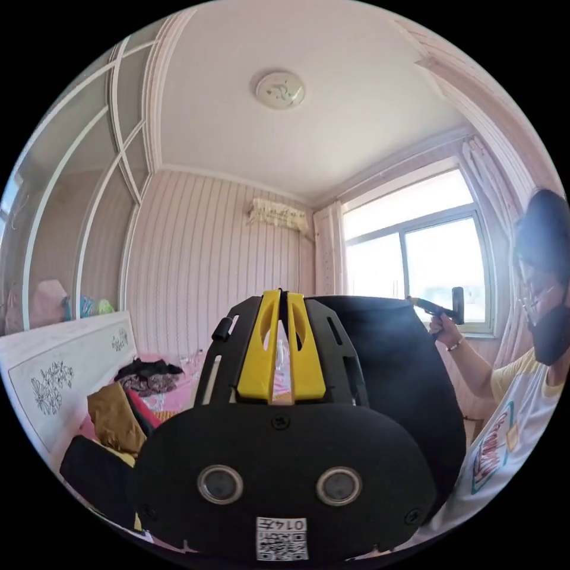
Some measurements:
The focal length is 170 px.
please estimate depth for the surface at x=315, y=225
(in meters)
2.753 m
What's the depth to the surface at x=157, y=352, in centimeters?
159.5 cm
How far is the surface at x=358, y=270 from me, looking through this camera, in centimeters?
232.4 cm
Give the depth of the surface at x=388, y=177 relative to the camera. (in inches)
63.3 in
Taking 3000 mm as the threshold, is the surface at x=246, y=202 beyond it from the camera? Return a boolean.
False
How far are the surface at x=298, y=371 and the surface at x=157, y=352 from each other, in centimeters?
232.9 cm
